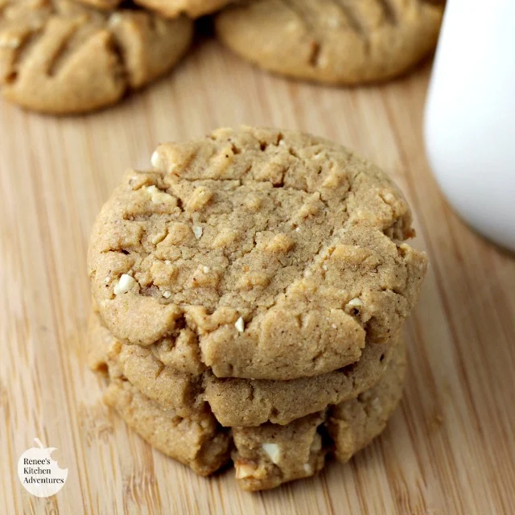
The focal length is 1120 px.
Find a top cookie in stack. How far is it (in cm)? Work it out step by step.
Location: (255, 256)
Edges: (91, 251), (424, 258)
Span in pixels = √((424 − 91)² + (258 − 251)²) = 333 px
Real span ≈ 6.7 cm
Depth = focal length × real span ÷ span in pixels = 1120 × 6.7 ÷ 333 = 22.5 cm
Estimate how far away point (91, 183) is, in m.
0.285
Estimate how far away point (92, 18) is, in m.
0.292
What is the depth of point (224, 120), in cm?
29.8
